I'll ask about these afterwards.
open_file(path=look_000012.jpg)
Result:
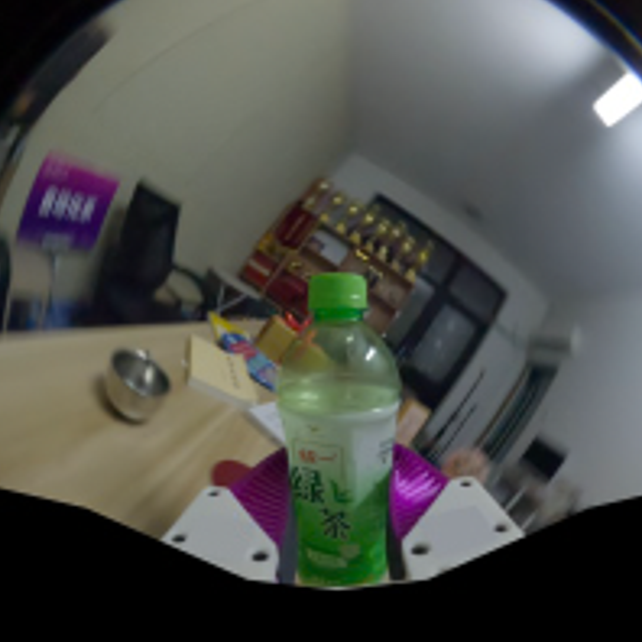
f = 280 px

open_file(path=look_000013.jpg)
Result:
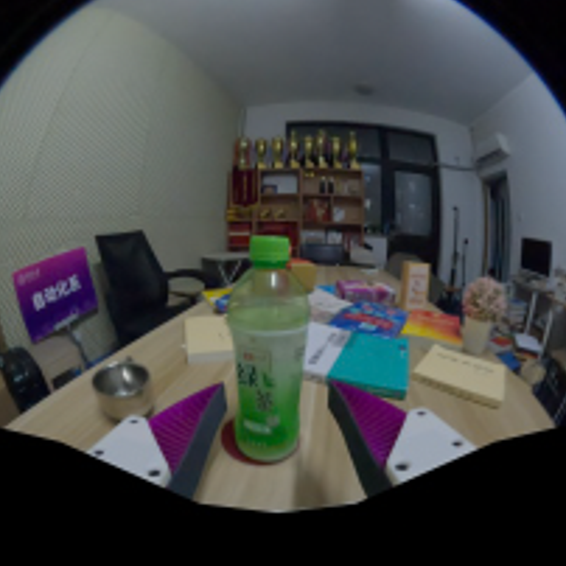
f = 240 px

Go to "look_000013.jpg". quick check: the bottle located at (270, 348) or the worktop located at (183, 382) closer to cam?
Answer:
bottle
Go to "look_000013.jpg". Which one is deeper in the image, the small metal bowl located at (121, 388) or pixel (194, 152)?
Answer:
pixel (194, 152)
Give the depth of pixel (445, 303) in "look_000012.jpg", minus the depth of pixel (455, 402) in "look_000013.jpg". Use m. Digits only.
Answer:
3.2
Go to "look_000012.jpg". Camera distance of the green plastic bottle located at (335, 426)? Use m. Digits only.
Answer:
0.1
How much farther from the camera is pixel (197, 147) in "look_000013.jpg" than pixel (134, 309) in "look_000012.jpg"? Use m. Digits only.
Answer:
1.1
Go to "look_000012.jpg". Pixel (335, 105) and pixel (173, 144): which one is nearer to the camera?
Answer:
pixel (173, 144)
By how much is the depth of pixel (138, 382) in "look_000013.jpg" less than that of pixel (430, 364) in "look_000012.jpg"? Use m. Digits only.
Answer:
3.2
